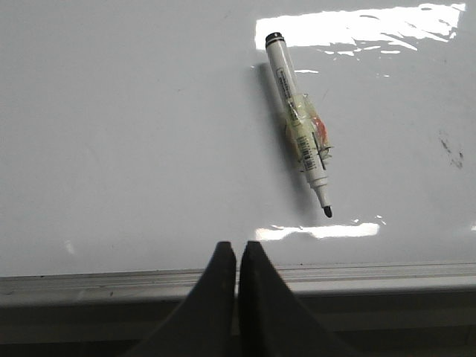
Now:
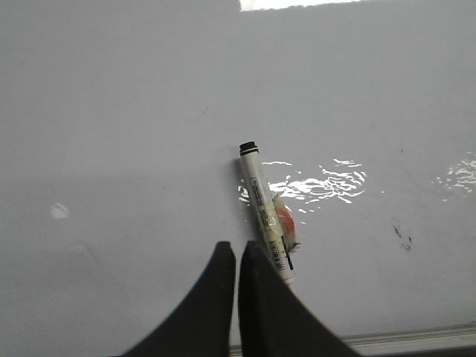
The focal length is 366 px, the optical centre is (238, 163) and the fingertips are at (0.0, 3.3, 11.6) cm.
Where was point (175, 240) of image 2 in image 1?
[190, 146]
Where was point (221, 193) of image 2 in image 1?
[243, 97]
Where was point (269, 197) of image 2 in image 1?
[298, 89]
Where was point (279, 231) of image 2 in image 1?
[309, 126]
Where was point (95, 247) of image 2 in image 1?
[99, 149]
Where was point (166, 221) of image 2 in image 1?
[180, 125]
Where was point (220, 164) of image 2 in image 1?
[244, 68]
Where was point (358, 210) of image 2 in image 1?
[399, 121]
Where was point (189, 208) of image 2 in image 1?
[206, 112]
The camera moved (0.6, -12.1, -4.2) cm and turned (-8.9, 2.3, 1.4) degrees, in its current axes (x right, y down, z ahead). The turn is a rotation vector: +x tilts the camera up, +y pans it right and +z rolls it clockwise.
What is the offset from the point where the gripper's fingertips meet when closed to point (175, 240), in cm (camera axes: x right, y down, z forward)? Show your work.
Match in image 1: (190, 146)
Lens distortion: small
Without the rotation = (190, 146) rotated by (8.9, -2.3, -1.4) degrees = (173, 89)
Parallax in y = 89 - 240 = -151 px
Pixels from centre = 89 - 163 = -74 px
Depth = (focal length * move down - pixels from centre * move ahead) / parallax = (366 * (-12.1) - (-74) * (-4.2)) / (-151) = (-4428.6 - 310.8) / (-151) = -4739.4 / (-151) = 31.4 cm
Right of the camera = (x - centre x) * depth / focal length = (175 - 238) * 31.4 / 366 = -5.4 cm
Down from the camera = (y - centre y) * depth / focal length = (240 - 163) * 31.4 / 366 = 6.6 cm
Offset = (right, down, depth) - fingertips = (-5.4, 6.6, 31.4) - (0.0, 3.3, 11.6) = (-5.4, 3.3, 19.8) cm
Between the fingers? no
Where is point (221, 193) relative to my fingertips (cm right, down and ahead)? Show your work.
Match in image 1: (243, 97)
Lens distortion: small
Without the rotation = (243, 97) rotated by (8.9, -2.3, -1.4) degrees = (226, 36)
Parallax in y = 36 - 193 = -157 px
Pixels from centre = 36 - 163 = -127 px
Depth = (focal length * move down - pixels from centre * move ahead) / parallax = (366 * (-12.1) - (-127) * (-4.2)) / (-157) = (-4428.6 - 533.4) / (-157) = -4962 / (-157) = 31.6 cm
Right of the camera = (x - centre x) * depth / focal length = (221 - 238) * 31.6 / 366 = -1.5 cm
Down from the camera = (y - centre y) * depth / focal length = (193 - 163) * 31.6 / 366 = 2.6 cm
Offset = (right, down, depth) - fingertips = (-1.5, 2.6, 31.6) - (0.0, 3.3, 11.6) = (-1.5, -0.7, 20.0) cm
Between the fingers? no
